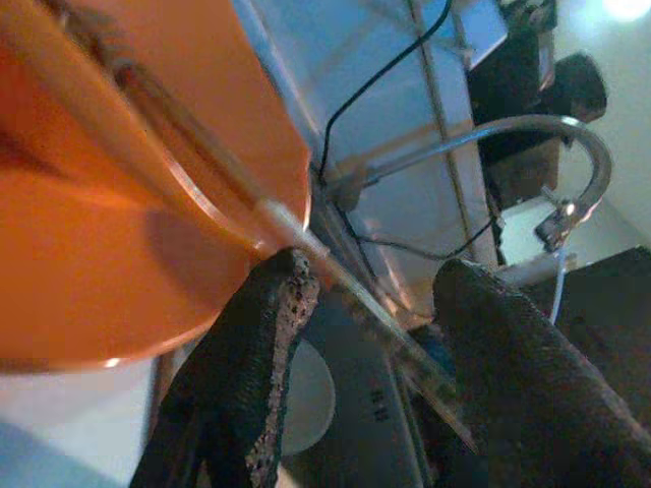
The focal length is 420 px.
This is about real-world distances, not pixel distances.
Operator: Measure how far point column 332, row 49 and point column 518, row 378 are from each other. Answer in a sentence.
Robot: The estimated distance from point column 518, row 378 to point column 332, row 49 is 47.8 cm.
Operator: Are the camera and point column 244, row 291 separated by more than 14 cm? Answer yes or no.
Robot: no
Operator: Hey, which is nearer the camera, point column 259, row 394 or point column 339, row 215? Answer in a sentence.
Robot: Between point column 259, row 394 and point column 339, row 215, the lens is nearest to point column 259, row 394.
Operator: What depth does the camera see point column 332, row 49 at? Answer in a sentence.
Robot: The depth of point column 332, row 49 is 47.1 cm.
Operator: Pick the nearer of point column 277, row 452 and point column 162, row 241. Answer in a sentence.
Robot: Of point column 277, row 452 and point column 162, row 241, nearest the camera position is point column 277, row 452.
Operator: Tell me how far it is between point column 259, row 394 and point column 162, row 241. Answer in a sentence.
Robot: The direct distance between point column 259, row 394 and point column 162, row 241 works out to 12.4 cm.
